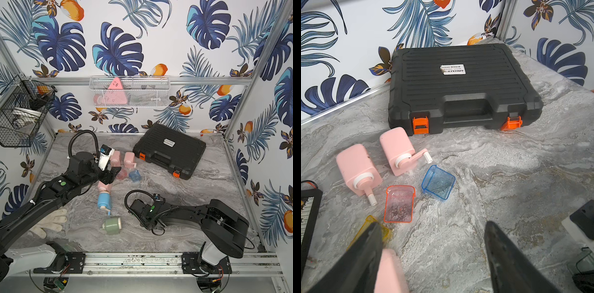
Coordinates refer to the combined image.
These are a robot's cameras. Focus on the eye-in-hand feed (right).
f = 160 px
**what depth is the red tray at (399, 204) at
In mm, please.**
329

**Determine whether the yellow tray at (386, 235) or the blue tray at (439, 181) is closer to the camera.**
yellow tray

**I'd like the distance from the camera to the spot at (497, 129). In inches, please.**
17

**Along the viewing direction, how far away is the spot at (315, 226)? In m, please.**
0.30

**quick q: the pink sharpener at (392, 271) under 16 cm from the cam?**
no

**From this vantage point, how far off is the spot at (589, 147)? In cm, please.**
43

